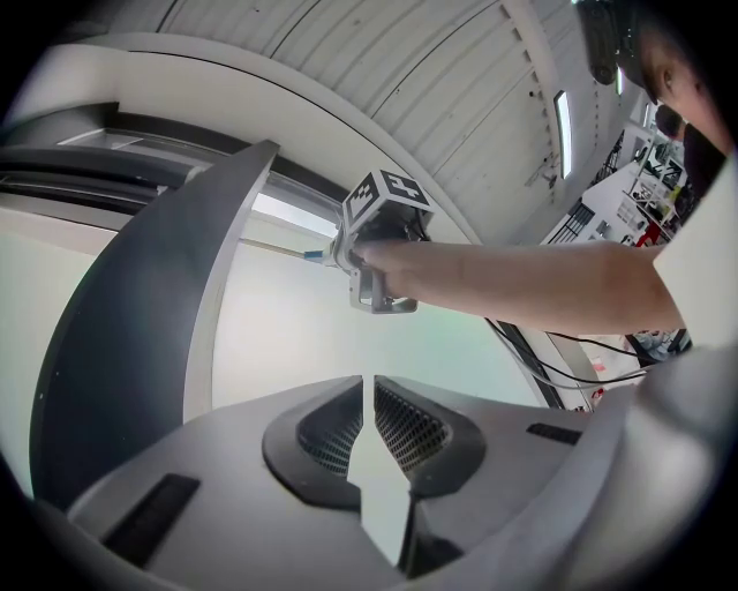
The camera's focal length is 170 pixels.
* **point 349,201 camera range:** 20.0 cm.
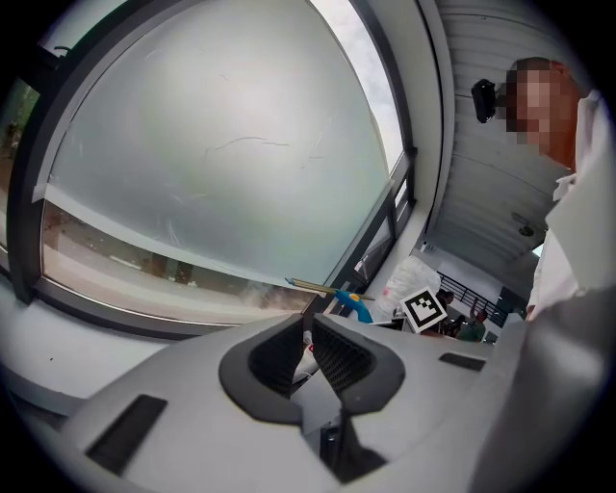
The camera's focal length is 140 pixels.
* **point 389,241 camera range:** 184.0 cm.
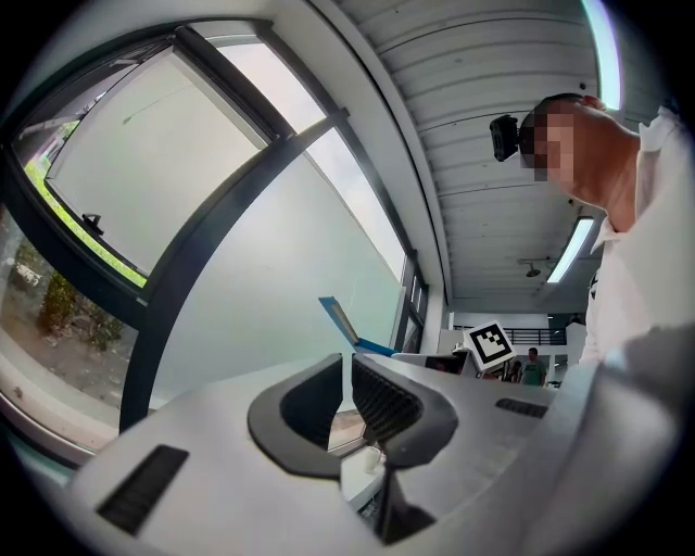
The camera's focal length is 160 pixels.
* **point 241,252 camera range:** 53.9 cm.
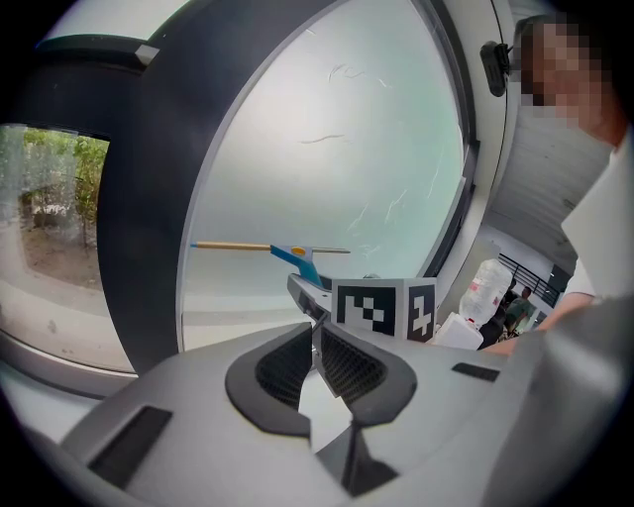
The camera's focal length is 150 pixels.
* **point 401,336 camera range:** 9.1 cm.
